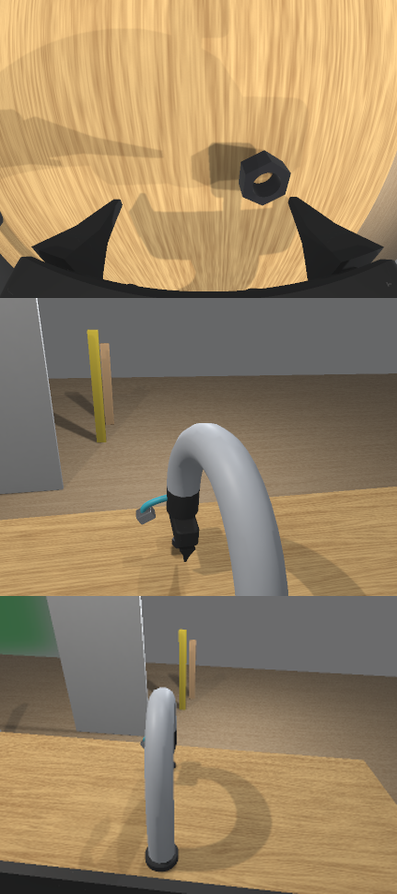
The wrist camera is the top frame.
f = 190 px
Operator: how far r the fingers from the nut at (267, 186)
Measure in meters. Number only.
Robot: 0.057
